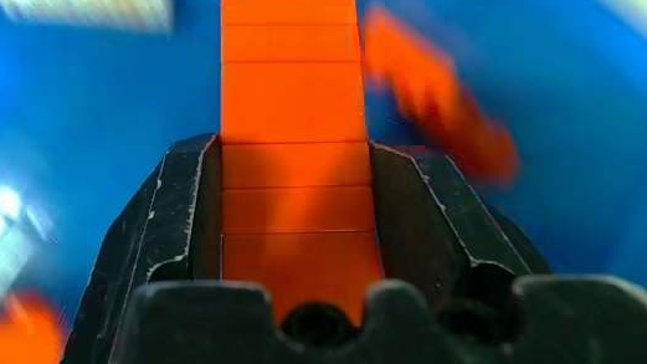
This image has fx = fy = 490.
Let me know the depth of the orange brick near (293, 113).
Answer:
10.6cm
